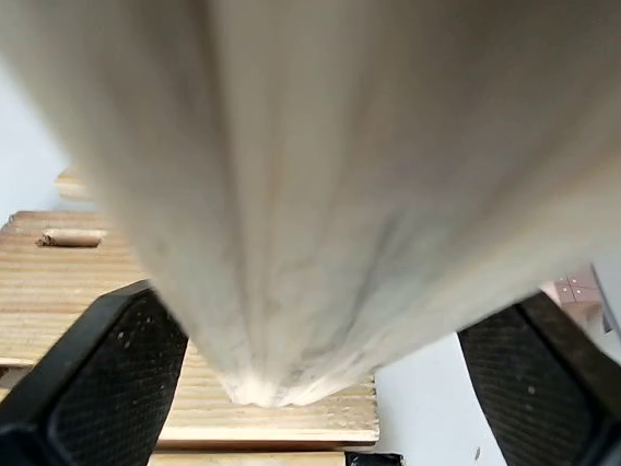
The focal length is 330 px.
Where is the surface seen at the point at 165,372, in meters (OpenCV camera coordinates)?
(-0.033, 0.032, 0.074)

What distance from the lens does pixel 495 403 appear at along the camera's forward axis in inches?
2.74

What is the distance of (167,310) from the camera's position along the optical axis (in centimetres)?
7.4

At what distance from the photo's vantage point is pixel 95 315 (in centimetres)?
6.2

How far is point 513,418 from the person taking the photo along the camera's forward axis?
0.064m

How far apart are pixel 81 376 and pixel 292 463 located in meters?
0.113

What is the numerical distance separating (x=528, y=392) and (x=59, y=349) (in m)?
0.084

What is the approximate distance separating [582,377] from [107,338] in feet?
0.264

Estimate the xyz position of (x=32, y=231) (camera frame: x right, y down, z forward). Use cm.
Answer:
(-17.5, -0.1, 20.9)

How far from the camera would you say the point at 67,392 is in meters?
0.051

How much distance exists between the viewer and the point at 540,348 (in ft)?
0.192

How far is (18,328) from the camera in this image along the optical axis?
0.547 ft

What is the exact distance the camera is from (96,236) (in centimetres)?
21.3

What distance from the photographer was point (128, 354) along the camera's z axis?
0.064 meters

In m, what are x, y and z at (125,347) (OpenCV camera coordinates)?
(-0.035, 0.022, 0.063)

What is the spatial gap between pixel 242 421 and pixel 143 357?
0.088 meters
